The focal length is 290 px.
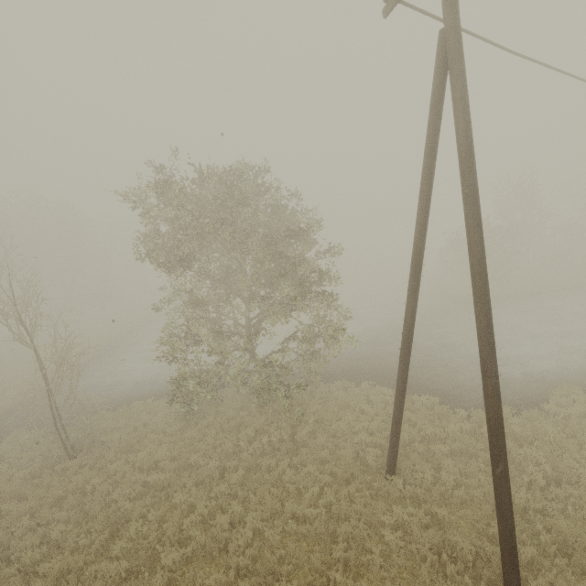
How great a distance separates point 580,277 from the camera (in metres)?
25.7

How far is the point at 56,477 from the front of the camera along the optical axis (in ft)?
39.3

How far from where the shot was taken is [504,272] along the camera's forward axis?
25.2 meters

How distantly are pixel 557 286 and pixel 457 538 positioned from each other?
88.3 ft

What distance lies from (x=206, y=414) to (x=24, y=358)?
90.4 ft

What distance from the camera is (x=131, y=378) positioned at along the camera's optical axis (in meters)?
21.0

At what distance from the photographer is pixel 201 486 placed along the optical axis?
10.2 m

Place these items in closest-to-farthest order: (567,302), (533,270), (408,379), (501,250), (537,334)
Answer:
(408,379)
(537,334)
(567,302)
(501,250)
(533,270)

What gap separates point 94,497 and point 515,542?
38.8ft

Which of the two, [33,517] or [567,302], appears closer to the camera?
[33,517]

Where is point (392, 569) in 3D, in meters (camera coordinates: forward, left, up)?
(6.76, -2.29, -6.39)

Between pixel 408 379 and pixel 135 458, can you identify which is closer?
pixel 135 458

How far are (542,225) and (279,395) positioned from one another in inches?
1171

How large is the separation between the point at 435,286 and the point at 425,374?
20.4m

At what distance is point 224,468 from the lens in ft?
35.7

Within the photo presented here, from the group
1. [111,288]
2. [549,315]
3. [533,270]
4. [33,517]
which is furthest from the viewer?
[111,288]

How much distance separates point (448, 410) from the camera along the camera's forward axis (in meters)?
11.3

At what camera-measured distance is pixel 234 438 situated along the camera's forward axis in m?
12.0

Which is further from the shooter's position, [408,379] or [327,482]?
[408,379]

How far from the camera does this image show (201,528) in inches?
344
